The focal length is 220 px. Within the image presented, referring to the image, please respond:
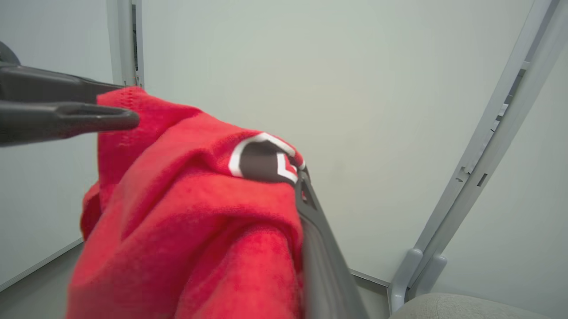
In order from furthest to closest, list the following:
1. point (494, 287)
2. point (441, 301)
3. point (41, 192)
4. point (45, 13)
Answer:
point (494, 287) > point (41, 192) > point (45, 13) > point (441, 301)

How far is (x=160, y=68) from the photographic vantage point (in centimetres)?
68.9

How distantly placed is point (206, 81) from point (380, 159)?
547mm

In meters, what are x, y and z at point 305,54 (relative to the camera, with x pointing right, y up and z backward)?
(0.054, 0.262, -0.548)

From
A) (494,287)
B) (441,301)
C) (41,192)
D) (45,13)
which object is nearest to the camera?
(441,301)

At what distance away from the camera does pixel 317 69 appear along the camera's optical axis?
0.553 m

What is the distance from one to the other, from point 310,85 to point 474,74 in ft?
1.189

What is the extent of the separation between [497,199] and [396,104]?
1.139 feet

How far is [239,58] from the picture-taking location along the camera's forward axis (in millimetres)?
600

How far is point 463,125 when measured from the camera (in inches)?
19.68

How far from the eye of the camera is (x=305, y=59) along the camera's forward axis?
1.811 ft

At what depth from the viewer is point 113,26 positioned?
56.2 cm

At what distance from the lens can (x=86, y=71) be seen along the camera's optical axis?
53.0cm

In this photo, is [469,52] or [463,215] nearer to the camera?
[469,52]

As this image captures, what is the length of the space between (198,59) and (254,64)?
0.591ft

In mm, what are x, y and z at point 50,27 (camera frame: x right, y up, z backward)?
(-500, 282, -438)

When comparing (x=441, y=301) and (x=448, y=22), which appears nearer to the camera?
(x=441, y=301)

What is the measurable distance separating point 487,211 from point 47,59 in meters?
1.098

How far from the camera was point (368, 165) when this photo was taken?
596 mm

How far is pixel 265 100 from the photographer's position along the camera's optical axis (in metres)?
0.622

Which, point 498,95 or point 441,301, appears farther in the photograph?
point 498,95

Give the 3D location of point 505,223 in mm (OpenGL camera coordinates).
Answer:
(567, -167, -535)

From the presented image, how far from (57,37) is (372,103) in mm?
739
